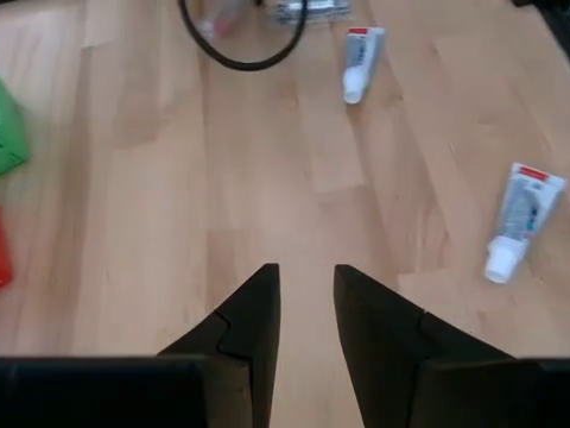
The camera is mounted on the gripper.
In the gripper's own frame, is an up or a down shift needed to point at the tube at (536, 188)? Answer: Move the gripper down.
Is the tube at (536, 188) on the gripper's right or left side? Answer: right
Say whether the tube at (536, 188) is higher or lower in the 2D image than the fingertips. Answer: The tube at (536, 188) is higher in the 2D image.
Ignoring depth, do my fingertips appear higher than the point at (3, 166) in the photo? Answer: No.
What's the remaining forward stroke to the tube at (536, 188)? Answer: About 0.180 metres along the axis.
